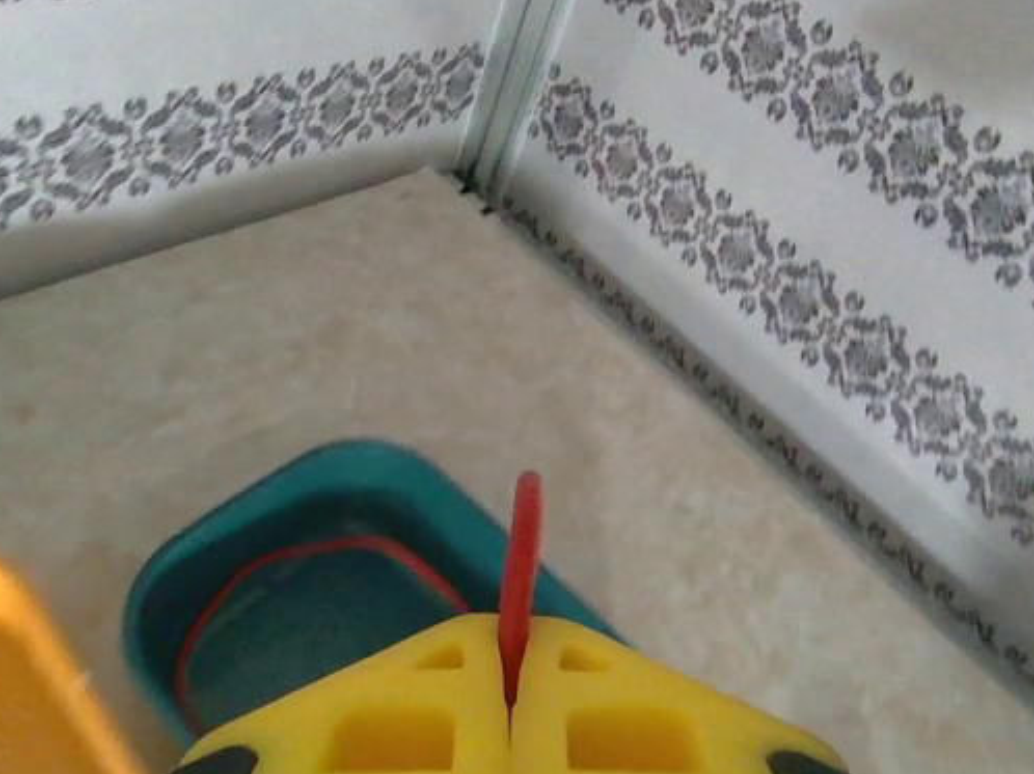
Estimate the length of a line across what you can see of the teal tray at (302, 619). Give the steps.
Real size: about 16.2 cm
Edge pixels: (126, 649), (471, 502)
Apparent size = sqrt((471 - 126)^2 + (649 - 502)^2) = 375 px
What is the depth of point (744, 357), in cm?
63.8
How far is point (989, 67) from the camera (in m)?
0.45
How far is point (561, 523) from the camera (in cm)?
48.9
